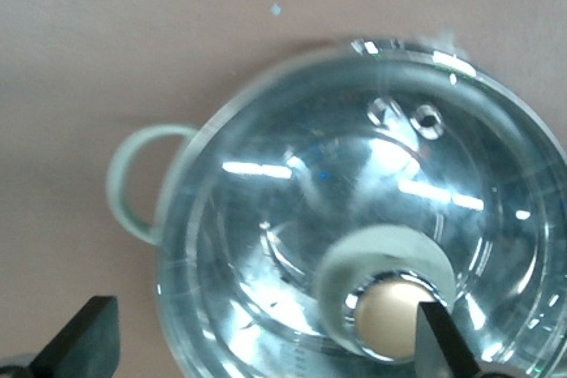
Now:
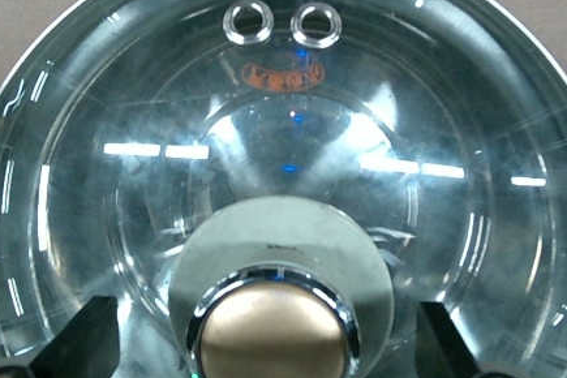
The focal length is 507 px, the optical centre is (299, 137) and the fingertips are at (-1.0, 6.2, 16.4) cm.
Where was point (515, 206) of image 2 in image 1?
[516, 233]
